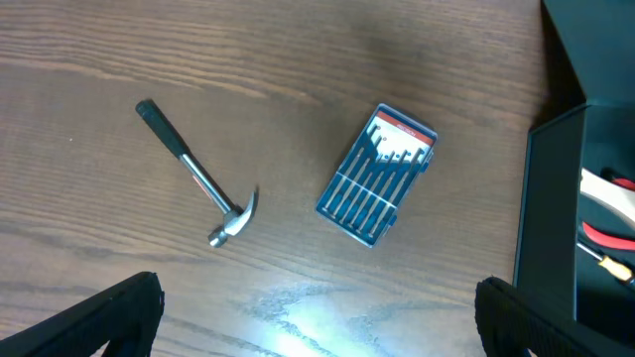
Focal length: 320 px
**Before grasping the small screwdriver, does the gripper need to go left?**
No

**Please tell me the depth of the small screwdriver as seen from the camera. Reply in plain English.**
In camera coordinates, the small screwdriver has a depth of 28.8 centimetres.

